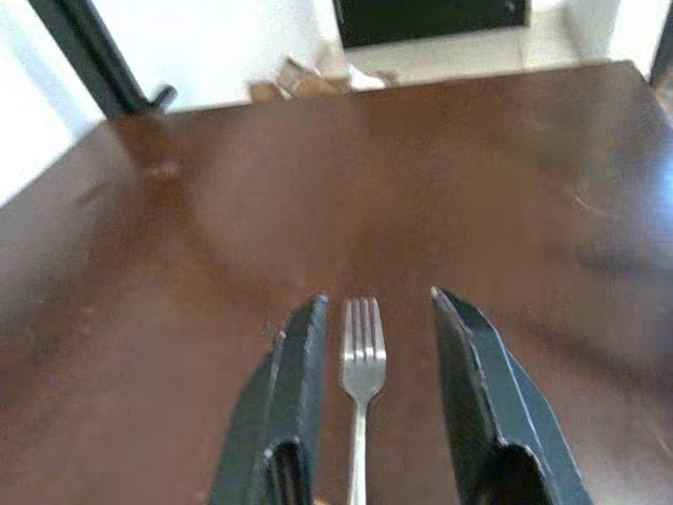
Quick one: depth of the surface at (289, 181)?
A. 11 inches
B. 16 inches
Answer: B. 16 inches
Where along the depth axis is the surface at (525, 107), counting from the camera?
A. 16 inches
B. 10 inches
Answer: A. 16 inches
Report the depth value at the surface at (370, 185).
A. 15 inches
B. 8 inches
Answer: A. 15 inches
